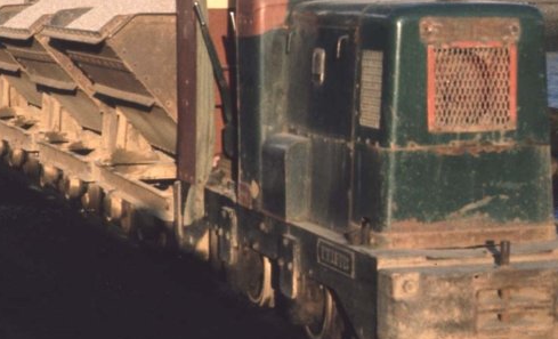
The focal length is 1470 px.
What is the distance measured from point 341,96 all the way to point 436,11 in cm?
103

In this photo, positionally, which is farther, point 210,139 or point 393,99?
point 210,139

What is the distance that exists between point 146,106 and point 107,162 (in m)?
1.94

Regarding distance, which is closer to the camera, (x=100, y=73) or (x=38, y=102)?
(x=100, y=73)

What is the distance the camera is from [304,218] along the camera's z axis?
11229 mm

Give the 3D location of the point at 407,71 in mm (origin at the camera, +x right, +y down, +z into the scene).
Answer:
(878, -669, 10060)

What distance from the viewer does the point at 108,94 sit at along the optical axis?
15530 mm

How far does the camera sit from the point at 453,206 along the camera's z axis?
10339 millimetres

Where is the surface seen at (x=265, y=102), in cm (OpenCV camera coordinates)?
(-11, -53, 1157)

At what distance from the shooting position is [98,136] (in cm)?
1731

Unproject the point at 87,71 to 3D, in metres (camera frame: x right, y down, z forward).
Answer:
(-2.09, -1.07, 15.96)

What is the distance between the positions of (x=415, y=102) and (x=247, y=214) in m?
2.33

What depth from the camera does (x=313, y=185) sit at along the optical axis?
11.2 meters

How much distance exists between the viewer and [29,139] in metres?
19.2

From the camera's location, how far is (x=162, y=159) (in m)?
16.2

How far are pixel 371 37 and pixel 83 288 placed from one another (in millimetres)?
4425

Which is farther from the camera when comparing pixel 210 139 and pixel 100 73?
pixel 100 73

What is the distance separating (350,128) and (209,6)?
2605 mm

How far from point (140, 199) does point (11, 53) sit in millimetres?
4465

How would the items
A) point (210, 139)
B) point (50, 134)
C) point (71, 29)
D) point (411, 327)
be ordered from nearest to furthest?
point (411, 327), point (210, 139), point (71, 29), point (50, 134)

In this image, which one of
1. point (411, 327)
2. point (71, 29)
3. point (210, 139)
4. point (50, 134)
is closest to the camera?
point (411, 327)

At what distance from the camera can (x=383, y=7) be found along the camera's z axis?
33.9 feet

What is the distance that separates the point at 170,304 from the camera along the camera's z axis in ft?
41.6
